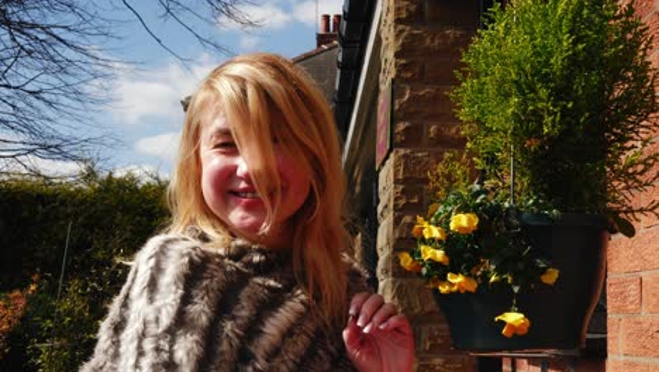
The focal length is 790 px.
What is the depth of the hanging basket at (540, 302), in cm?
158.2
